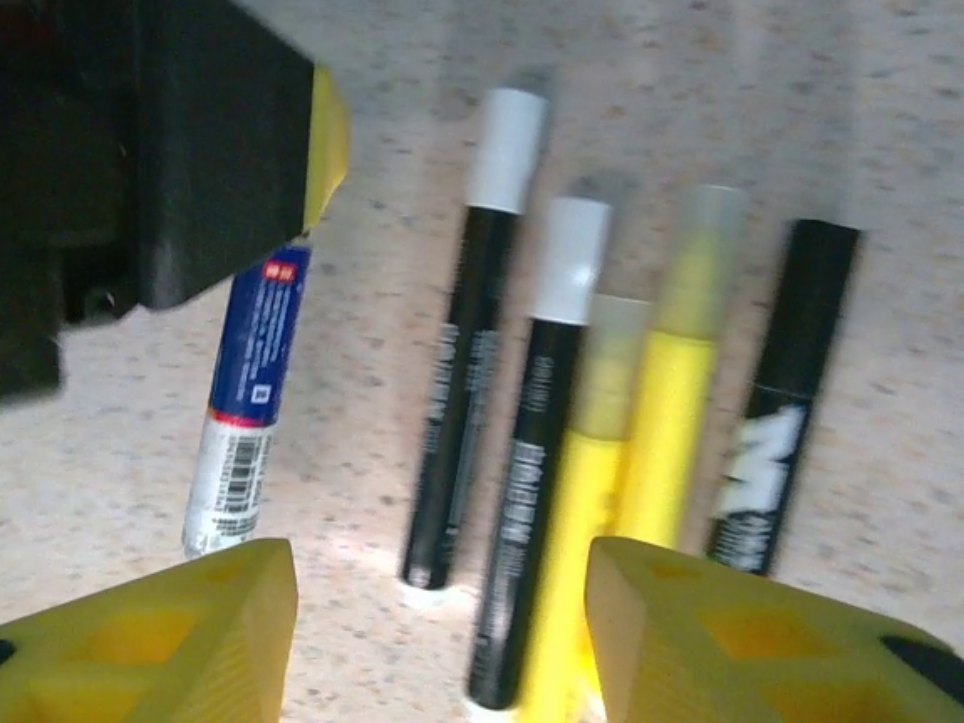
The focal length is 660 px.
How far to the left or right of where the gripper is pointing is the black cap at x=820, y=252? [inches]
3 in right
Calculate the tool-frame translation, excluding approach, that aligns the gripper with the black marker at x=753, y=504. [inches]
3 in right / 1 in down
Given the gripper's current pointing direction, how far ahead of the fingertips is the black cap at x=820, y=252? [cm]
7 cm
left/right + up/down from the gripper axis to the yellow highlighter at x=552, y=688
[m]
0.03 m right / 0.09 m down
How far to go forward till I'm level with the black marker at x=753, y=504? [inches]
2 in
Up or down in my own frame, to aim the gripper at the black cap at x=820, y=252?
up
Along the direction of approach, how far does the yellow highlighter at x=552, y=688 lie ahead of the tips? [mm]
44 mm
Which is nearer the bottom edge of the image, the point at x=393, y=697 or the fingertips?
the point at x=393, y=697
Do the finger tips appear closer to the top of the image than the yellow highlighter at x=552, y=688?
yes
